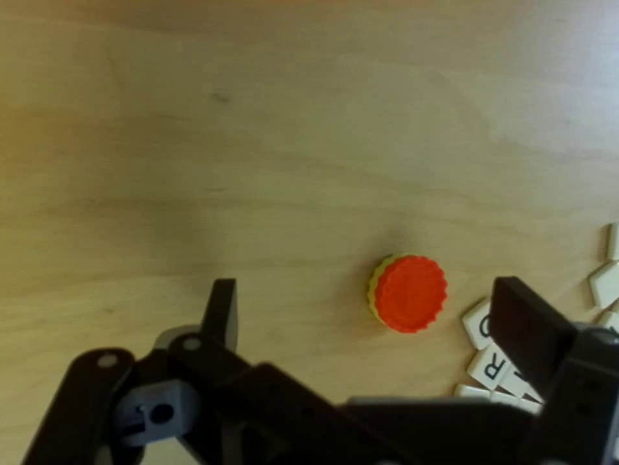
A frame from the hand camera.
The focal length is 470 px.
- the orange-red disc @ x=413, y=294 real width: 34 mm
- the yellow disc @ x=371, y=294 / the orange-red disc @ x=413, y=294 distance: 17 mm
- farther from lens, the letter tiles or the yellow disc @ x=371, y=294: The letter tiles
